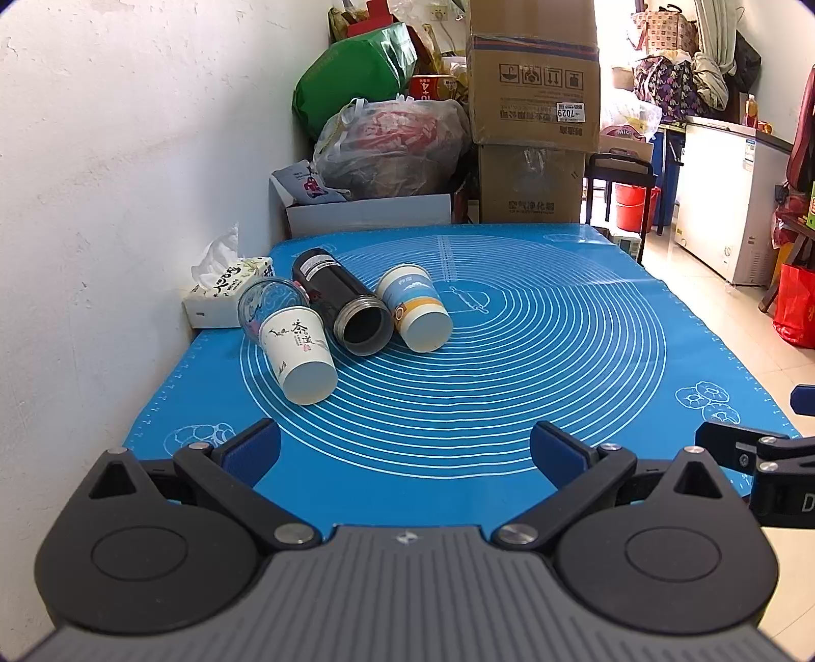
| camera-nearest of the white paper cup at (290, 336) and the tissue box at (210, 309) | the white paper cup |
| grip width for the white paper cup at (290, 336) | 56 millimetres |
